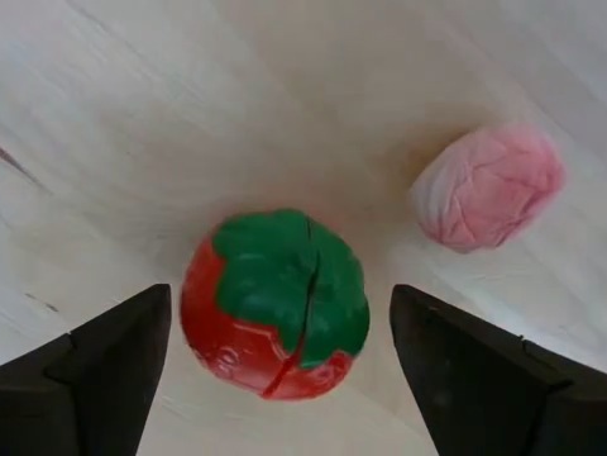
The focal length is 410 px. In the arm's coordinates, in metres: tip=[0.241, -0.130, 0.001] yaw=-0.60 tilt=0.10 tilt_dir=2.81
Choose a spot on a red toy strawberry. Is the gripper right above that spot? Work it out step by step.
Red toy strawberry: at (275, 309)
Going straight down, the gripper lands at: (284, 303)
Error right in the picture ≈ -0.001 m
Error up in the picture ≈ 0.016 m
Picture right, in the arm's axes = (cos(yaw), sin(yaw)) = (cos(-0.60), sin(-0.60)) = (0.825, -0.565)
Picture up, in the arm's axes = (-sin(yaw), cos(yaw)) = (0.565, 0.825)
Move = error right · picture right + error up · picture up = -0.001 · (0.825, -0.565) + 0.016 · (0.565, 0.825) = (0.008, 0.014) m
Goal = tip + move = (0.241, -0.130) + (0.008, 0.014) = (0.249, -0.116) m
Distance to move = √(0.008² + 0.014²) = 0.016 m
Lined up (within 0.02 m)? 0.016 < 0.02, so yes
